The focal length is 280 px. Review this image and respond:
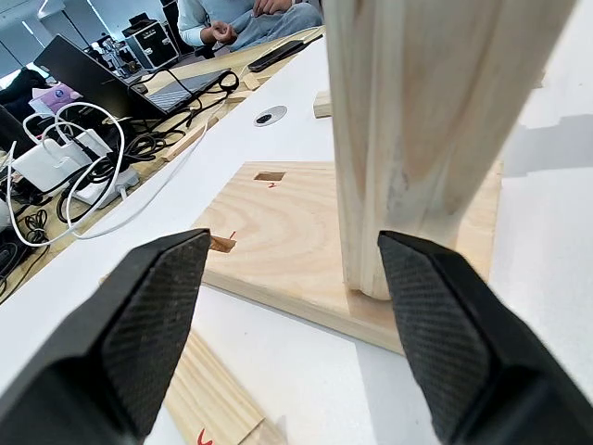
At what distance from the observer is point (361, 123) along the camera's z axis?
8.4 cm

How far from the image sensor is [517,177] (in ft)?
0.70

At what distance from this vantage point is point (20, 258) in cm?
43.6

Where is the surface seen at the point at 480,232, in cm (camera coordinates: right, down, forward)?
(11.0, 0.1, 16.7)

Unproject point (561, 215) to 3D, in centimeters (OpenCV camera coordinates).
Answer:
(17.2, -0.9, 18.1)

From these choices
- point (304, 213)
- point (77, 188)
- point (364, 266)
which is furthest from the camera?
point (77, 188)

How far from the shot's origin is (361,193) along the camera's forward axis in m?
0.10

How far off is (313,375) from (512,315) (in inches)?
5.15

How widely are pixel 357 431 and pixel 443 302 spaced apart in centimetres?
11.5

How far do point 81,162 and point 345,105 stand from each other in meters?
0.55

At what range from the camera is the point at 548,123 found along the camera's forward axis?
24.0 centimetres

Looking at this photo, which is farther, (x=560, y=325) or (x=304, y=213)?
(x=304, y=213)

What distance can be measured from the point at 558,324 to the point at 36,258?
604 millimetres

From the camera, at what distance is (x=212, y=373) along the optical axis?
173 millimetres

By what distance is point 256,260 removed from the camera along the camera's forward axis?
0.20m

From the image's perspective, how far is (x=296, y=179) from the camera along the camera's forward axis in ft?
0.84

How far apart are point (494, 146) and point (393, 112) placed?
0.094 ft

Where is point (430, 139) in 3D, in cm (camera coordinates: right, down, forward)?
(3.8, -2.5, 7.8)

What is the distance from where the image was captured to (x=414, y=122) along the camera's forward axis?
7.7cm

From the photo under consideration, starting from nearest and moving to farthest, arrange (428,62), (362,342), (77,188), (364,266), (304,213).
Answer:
(428,62) < (364,266) < (362,342) < (304,213) < (77,188)

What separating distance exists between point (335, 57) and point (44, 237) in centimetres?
58.3

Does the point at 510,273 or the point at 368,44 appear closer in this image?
the point at 368,44

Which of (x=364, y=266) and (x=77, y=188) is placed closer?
(x=364, y=266)
